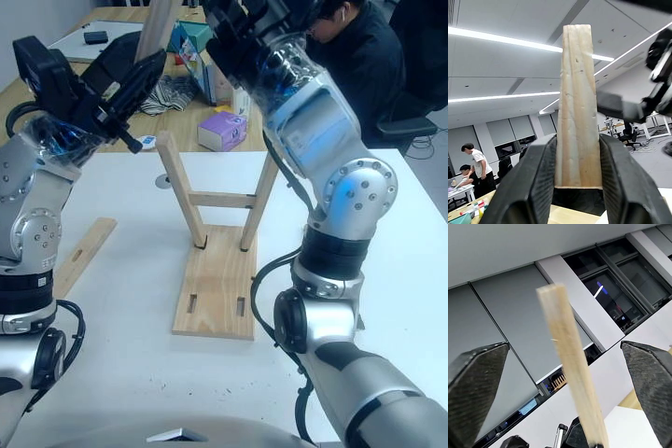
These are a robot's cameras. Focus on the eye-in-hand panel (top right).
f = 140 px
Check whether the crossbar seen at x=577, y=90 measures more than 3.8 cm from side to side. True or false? false
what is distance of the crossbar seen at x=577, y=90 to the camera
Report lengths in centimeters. 10.0 cm
